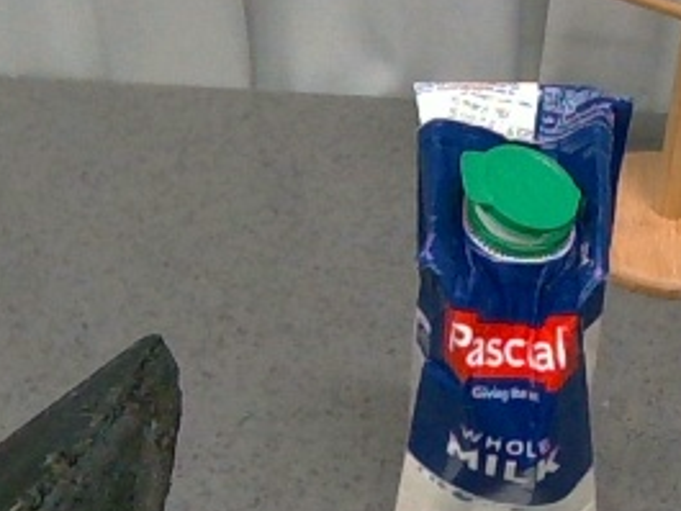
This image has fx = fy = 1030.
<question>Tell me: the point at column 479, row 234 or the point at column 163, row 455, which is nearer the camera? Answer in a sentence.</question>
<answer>The point at column 163, row 455 is in front.</answer>
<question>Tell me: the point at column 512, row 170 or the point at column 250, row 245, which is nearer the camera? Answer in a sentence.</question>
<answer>The point at column 512, row 170 is in front.</answer>
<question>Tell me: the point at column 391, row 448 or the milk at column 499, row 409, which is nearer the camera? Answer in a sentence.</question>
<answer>The milk at column 499, row 409 is in front.</answer>
